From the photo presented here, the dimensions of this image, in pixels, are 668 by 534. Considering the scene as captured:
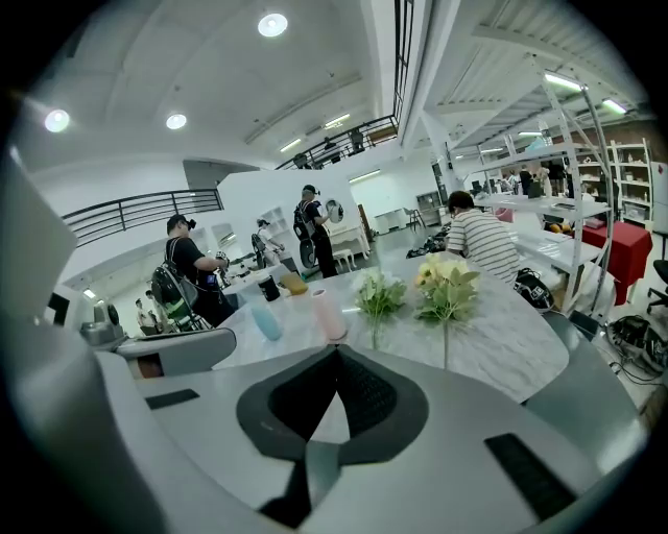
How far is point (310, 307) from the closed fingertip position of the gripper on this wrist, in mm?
499

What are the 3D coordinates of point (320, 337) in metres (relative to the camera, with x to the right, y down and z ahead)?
(-0.046, 0.182, 0.398)

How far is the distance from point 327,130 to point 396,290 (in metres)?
6.129

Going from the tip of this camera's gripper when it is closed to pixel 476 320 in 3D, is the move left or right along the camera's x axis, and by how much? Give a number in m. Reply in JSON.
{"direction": "right", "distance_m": 0.290}

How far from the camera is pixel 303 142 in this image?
454.8cm

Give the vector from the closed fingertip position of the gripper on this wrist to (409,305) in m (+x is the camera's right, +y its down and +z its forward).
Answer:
(0.197, 0.043, 0.286)

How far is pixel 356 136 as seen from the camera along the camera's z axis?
4.055 metres

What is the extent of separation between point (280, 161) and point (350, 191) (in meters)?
3.478

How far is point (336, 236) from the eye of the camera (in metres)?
3.474

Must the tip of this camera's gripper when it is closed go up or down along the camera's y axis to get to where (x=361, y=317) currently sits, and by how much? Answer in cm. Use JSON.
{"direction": "down", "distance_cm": 8.1}

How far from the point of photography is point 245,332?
21.71 inches

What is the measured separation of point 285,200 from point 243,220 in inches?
56.26

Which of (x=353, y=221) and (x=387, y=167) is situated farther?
(x=387, y=167)

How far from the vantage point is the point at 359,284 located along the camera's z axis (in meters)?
0.411

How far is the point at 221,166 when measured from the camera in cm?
432.0

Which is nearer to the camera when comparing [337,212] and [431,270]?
[431,270]

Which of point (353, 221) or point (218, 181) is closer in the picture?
point (353, 221)

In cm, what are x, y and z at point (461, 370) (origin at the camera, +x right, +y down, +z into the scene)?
(19.6, 16.1, 18.5)

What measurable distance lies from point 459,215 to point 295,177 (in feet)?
12.326

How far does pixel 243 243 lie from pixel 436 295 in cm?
490.4

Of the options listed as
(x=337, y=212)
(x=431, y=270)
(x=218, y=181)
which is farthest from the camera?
(x=218, y=181)

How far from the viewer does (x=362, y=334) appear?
14.10 inches

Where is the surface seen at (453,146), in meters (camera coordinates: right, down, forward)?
(1.665, -1.774, 1.623)

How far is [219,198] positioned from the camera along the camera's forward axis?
163.36 inches

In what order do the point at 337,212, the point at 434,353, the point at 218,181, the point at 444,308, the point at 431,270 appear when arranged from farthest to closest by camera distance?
the point at 218,181 > the point at 337,212 > the point at 431,270 > the point at 444,308 > the point at 434,353

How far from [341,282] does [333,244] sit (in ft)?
9.591

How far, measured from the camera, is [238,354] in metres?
0.424
